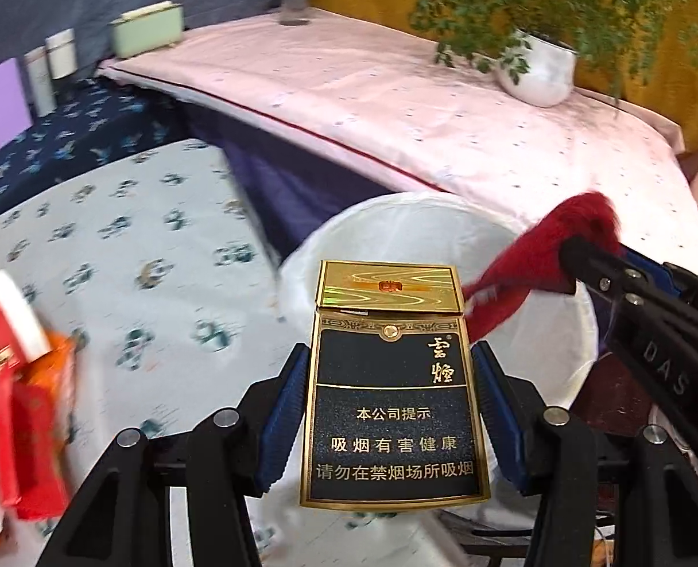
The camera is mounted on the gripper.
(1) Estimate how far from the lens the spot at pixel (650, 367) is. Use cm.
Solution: 6.7 centimetres
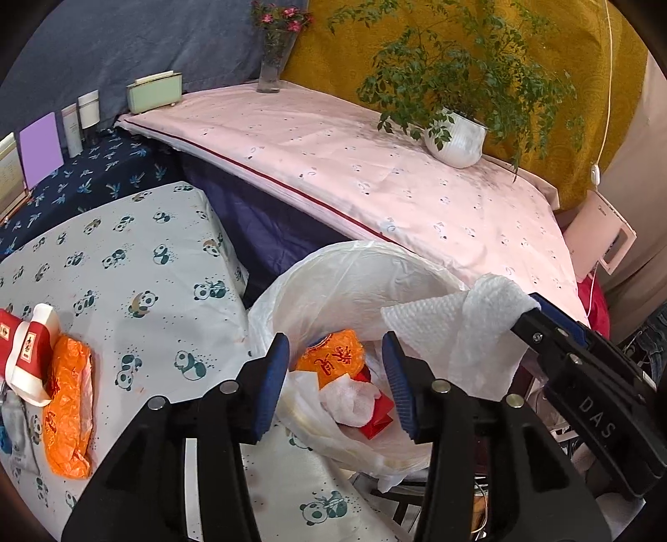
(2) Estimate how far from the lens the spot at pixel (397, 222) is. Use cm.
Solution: 31.5 centimetres
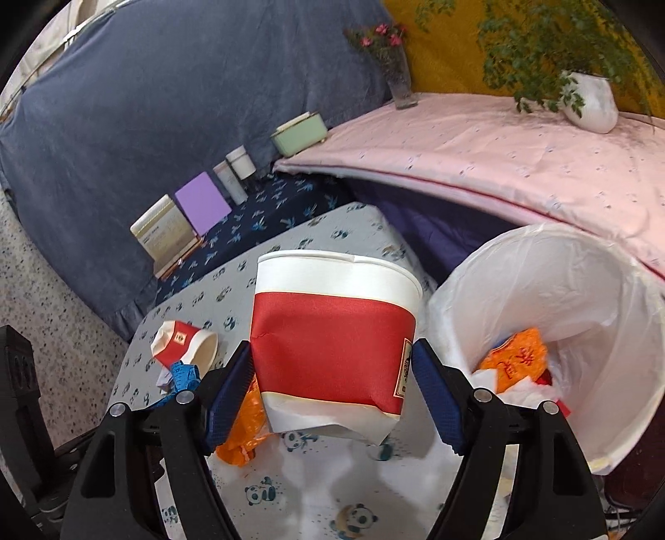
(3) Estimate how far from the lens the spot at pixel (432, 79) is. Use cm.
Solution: 78.1 centimetres
